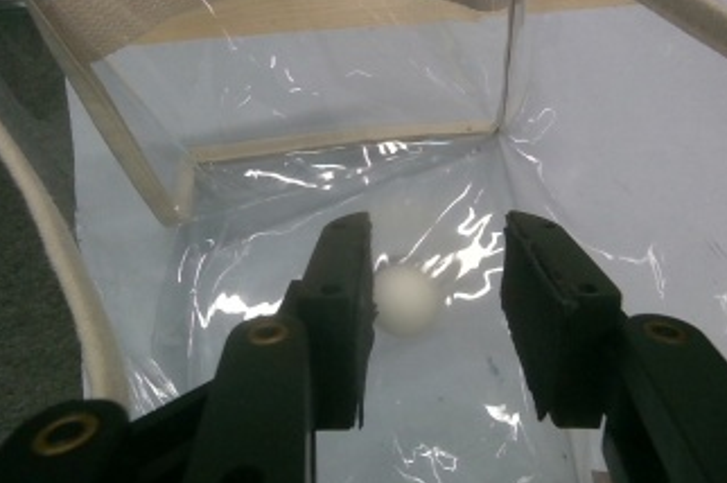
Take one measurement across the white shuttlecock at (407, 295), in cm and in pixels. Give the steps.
Real size ≈ 4.0 cm
Edges: (407, 267), (407, 335)
Size in pixels = 335 - 267 = 68 px
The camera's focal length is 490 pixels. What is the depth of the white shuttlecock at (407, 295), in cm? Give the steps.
Distance from the camera = focal length × real size / size in pixels = 490 × 4.0 / 68 = 28.8 cm
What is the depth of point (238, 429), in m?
0.05
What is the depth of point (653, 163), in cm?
34.9
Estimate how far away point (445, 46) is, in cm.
35.1
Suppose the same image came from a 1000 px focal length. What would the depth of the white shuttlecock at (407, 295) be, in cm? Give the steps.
Distance from the camera = focal length × real size / size in pixels = 1000 × 4.0 / 68 = 58.8 cm
